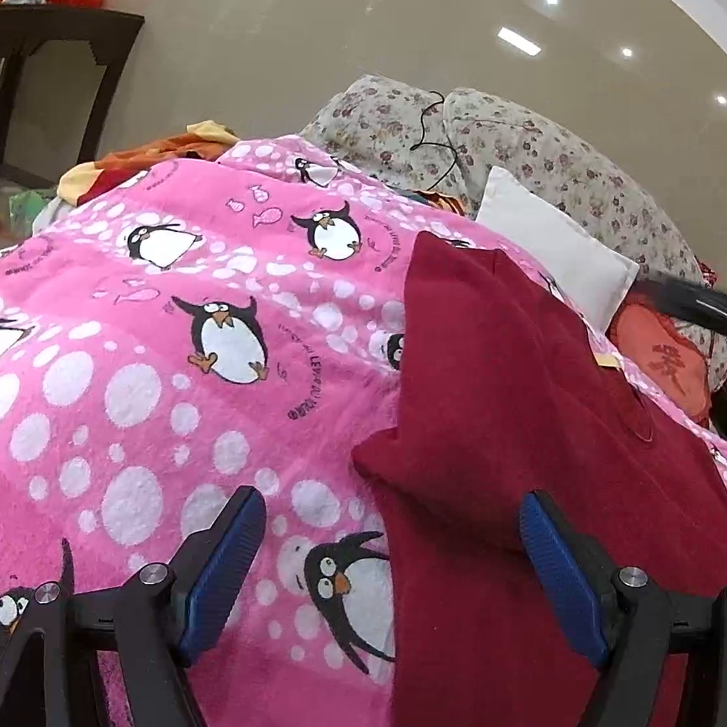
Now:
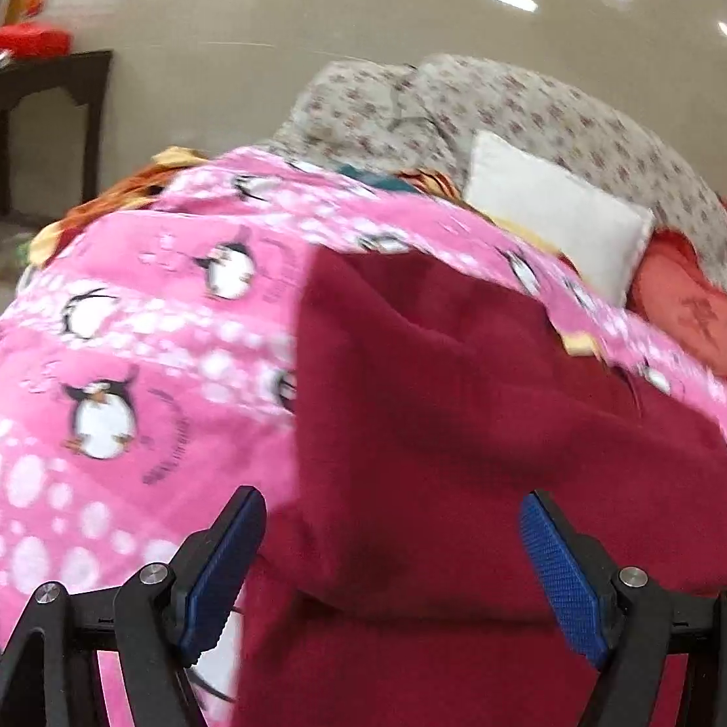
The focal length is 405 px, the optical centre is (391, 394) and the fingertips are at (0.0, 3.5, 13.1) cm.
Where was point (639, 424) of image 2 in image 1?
[646, 438]
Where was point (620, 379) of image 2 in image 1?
[634, 398]
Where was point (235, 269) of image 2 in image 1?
[342, 236]
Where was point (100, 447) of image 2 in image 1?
[231, 370]
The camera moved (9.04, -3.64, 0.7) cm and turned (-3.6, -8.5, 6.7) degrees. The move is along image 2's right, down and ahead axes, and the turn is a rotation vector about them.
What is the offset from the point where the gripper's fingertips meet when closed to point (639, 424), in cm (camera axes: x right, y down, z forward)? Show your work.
Match in image 1: (646, 438)
Lens distortion: too large to triangulate
Depth by eye ≈ 25.0 cm
Right of the camera ≈ 17.8 cm
Down from the camera ≈ 2.1 cm
From the fingertips = (right, down, depth) − fingertips = (17.8, 2.1, 25.0) − (0.0, 3.5, 13.1) = (17.8, -1.4, 11.9) cm
Would closing now pinch that exact spot? no
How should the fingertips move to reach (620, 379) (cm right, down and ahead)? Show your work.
Match in image 1: (634, 398)
Lens distortion: too large to triangulate
Depth by eye ≈ 28.8 cm
Right of the camera ≈ 18.4 cm
Down from the camera ≈ -1.2 cm
From the fingertips = (right, down, depth) − fingertips = (18.4, -1.2, 28.8) − (0.0, 3.5, 13.1) = (18.4, -4.7, 15.7) cm
Would closing now pinch that exact spot? no
